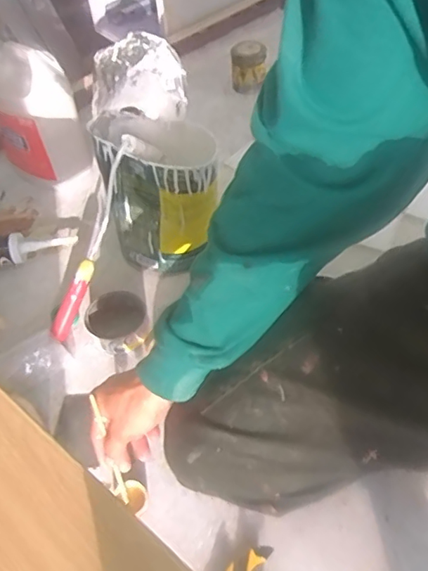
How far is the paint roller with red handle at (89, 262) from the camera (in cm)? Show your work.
Endpoints: (133, 136), (56, 341)
True size ~ 30.3 cm
Apparent size = sqrt((133 - 56)**2 + (341 - 136)**2) = 219 px
Focal length ~ 540 px
Depth = focal length * true size / apparent size = 540 * 30.3 / 219 = 74.7 cm
